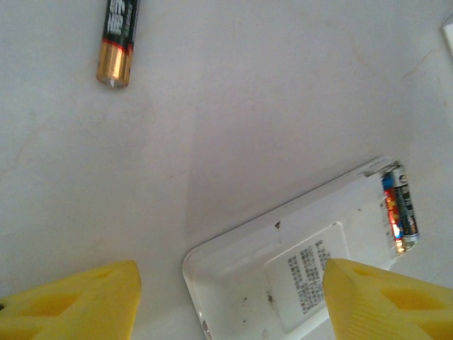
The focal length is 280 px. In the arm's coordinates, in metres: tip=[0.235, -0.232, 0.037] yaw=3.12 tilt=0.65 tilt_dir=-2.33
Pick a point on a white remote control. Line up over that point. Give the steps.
White remote control: at (233, 283)
Going straight down, the gripper lands at: (227, 270)
Error right in the image ≈ 0.002 m
Error up in the image ≈ -0.005 m
Image right, in the arm's axes = (cos(yaw), sin(yaw)) = (cos(3.12), sin(3.12)) = (-1.000, 0.022)
Image up, in the arm's axes = (-sin(yaw), cos(yaw)) = (-0.022, -1.000)
Move = error right * image right + error up * image up = 0.002 * (-1.000, 0.022) + (-0.005) * (-0.022, -1.000) = (-0.002, 0.005) m
Target = tip + move = (0.235, -0.232) + (-0.002, 0.005) = (0.233, -0.227) m
Distance to move = sqrt((-0.002)^2 + 0.005^2) = 0.005 m
Lined up before the move (within 0.02 m)? 0.005 < 0.02, so yes
